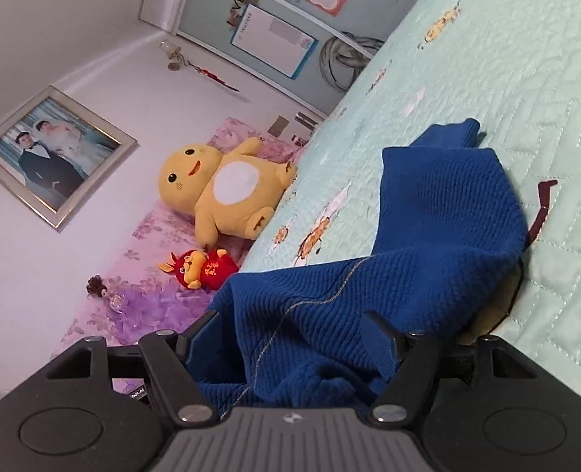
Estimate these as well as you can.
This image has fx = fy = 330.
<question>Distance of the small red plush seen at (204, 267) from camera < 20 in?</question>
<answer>no</answer>
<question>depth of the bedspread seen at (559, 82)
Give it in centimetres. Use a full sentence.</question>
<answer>Measured from the camera, the bedspread seen at (559, 82) is 12.3 cm away.</answer>
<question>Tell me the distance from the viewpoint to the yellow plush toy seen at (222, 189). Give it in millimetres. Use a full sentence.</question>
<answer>The yellow plush toy seen at (222, 189) has a depth from the camera of 1413 mm.</answer>
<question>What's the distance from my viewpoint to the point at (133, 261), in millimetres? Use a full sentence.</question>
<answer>The point at (133, 261) has a depth from the camera of 1371 mm.</answer>
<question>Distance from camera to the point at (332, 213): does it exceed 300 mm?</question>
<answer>yes</answer>
